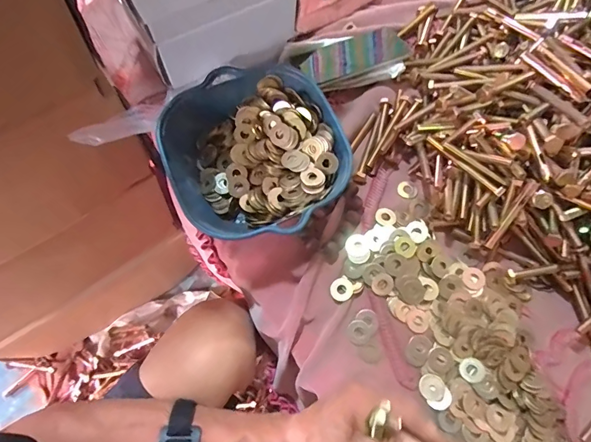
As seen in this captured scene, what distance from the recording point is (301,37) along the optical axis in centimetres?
55.5

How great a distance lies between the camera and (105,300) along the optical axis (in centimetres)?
74.9

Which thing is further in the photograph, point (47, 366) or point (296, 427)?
point (47, 366)

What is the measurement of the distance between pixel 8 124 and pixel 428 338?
0.456 m

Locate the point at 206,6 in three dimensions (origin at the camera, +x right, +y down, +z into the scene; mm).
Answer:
(-92, -221, 404)

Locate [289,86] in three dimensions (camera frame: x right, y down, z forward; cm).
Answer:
(-0.7, -15.8, 46.2)

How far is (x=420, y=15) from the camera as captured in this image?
0.568m

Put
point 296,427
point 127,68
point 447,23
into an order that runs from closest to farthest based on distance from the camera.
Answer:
point 296,427
point 127,68
point 447,23

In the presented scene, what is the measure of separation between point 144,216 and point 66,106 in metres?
0.273

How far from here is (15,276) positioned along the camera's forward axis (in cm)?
52.2

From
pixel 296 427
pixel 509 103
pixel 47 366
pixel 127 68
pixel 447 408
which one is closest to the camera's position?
pixel 296 427

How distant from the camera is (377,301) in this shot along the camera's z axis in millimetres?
430

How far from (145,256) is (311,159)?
17.43 inches

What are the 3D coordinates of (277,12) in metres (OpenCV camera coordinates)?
(-0.021, -0.248, 0.468)

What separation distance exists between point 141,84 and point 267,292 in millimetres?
312

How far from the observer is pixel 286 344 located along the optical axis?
419 millimetres

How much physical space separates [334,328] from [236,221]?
164 mm

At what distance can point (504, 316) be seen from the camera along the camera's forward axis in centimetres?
42.2

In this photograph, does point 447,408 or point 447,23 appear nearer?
point 447,408

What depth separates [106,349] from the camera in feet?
2.649

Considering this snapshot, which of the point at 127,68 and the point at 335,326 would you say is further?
the point at 127,68

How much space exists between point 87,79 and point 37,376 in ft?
2.254

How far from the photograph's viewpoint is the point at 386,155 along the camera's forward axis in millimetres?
484
